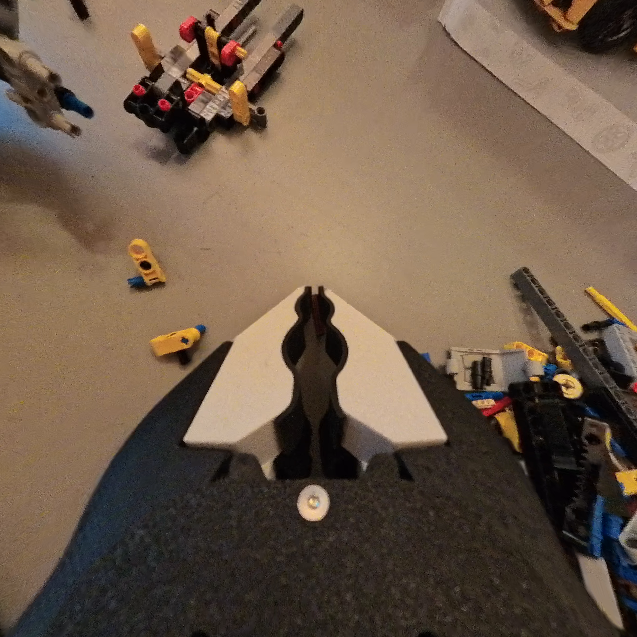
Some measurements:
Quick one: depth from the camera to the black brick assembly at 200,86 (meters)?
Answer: Depth: 0.174 m.
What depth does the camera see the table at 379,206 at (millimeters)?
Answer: It's 178 mm away.
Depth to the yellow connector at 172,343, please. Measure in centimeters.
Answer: Looks like 12.8 cm.
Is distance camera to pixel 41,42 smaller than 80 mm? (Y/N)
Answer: N.
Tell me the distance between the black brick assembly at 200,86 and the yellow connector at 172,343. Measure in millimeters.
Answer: I get 170 mm.
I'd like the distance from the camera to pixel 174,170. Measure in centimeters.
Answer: Around 16.4 cm.
